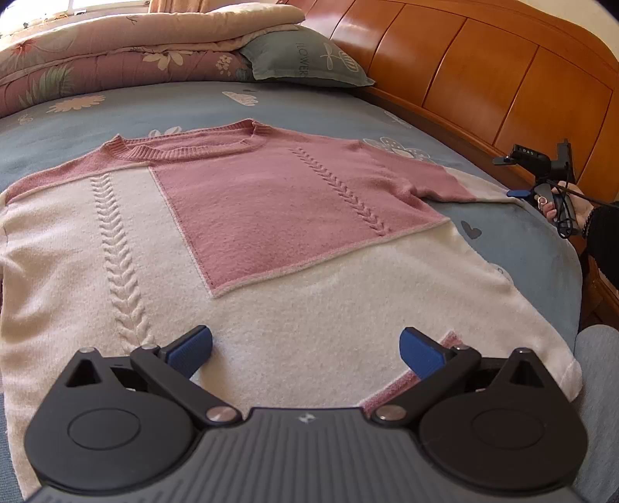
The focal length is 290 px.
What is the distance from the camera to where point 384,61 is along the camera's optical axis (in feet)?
2.66

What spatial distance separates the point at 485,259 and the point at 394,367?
0.735 ft

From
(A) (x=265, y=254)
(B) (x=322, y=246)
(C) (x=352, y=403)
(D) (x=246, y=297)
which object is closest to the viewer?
(C) (x=352, y=403)

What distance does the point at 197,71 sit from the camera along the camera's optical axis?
2.148 ft

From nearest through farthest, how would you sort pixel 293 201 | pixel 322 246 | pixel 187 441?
1. pixel 187 441
2. pixel 322 246
3. pixel 293 201

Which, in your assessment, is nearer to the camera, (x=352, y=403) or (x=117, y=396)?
(x=117, y=396)

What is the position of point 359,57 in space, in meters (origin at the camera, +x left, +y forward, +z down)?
(-0.201, 0.877, -0.769)

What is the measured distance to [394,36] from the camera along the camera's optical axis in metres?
0.75

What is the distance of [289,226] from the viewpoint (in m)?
0.24

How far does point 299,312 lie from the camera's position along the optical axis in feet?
0.58

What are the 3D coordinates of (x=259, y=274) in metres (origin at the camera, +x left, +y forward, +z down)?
(0.031, 0.191, 0.009)

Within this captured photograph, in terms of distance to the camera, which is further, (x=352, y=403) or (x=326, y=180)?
(x=326, y=180)

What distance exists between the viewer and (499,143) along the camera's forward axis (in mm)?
616

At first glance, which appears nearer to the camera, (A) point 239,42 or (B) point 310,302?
(B) point 310,302

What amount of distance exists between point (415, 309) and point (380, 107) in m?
0.89

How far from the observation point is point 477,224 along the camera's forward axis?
365mm

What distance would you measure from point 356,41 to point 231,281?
1.13m

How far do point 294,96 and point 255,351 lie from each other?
729 millimetres

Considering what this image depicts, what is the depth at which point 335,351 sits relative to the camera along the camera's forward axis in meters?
0.16

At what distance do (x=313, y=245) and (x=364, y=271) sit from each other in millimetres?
45

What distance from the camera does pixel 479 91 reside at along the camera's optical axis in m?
0.61

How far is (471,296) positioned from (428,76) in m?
0.82

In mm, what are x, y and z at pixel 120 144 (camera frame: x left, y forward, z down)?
(230, 281, -145)
